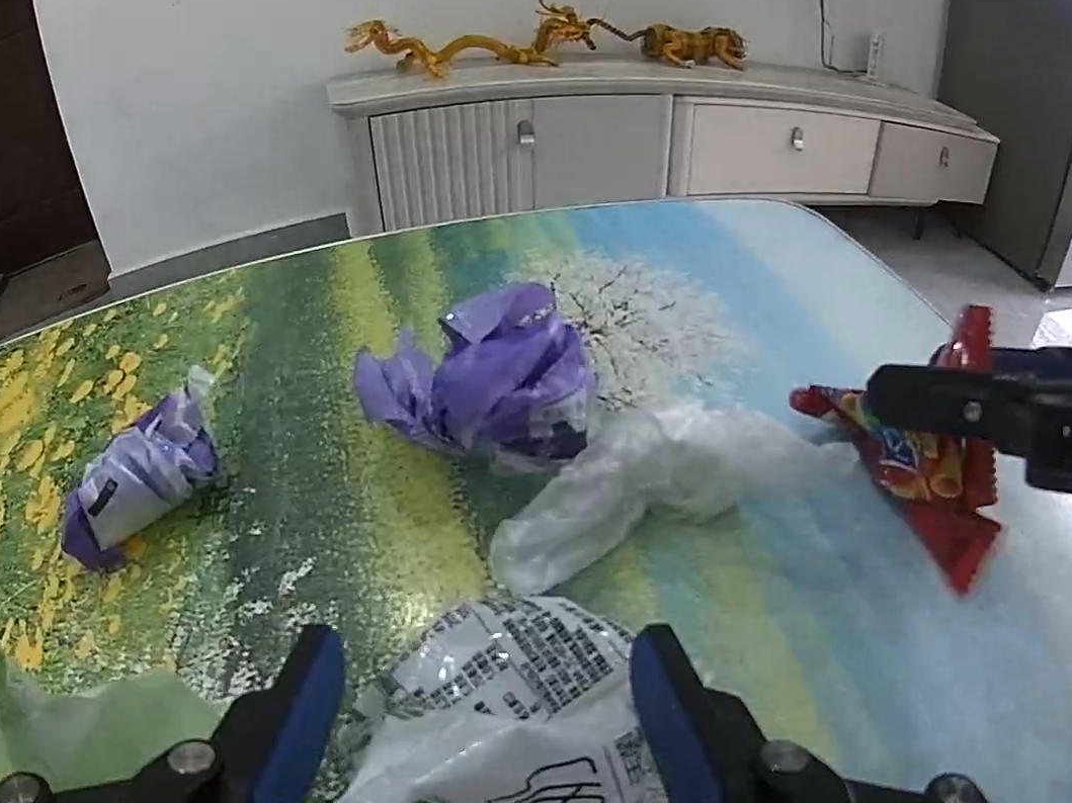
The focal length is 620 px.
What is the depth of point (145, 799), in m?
0.061
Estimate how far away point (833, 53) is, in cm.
123.4
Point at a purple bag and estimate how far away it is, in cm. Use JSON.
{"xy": [511, 387], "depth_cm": 16.2}
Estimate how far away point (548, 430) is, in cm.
17.4
